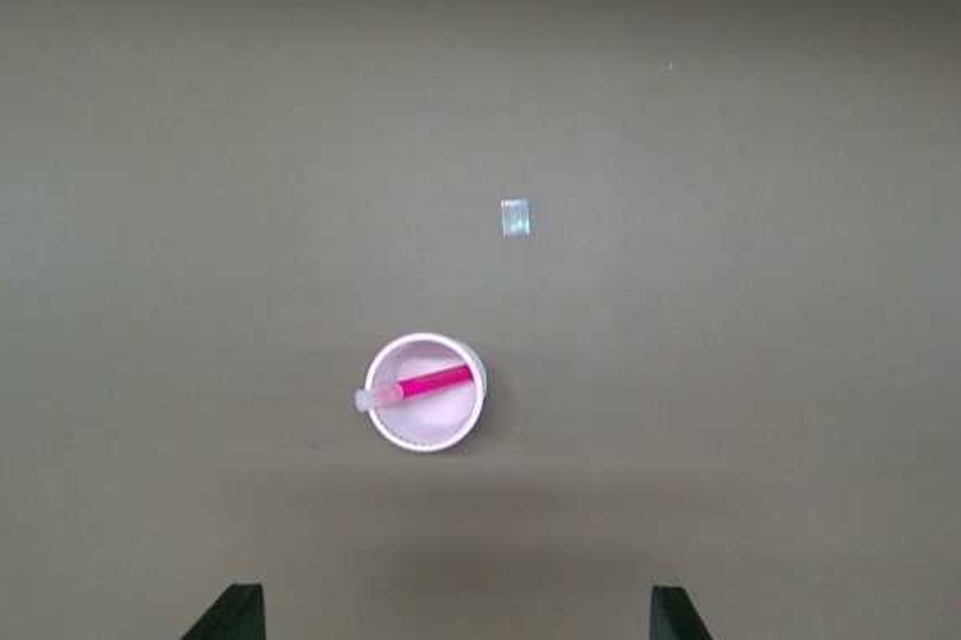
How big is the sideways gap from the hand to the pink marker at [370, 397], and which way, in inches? That's 3.5 inches to the left.
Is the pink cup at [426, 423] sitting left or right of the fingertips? Left.
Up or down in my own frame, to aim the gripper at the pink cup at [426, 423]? It's down.
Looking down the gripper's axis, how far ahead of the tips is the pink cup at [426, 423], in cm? 42.2 centimetres.
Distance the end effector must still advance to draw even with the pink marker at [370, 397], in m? I'd say 0.331 metres.
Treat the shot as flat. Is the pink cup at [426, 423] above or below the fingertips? The pink cup at [426, 423] appears above the fingertips in the shot.
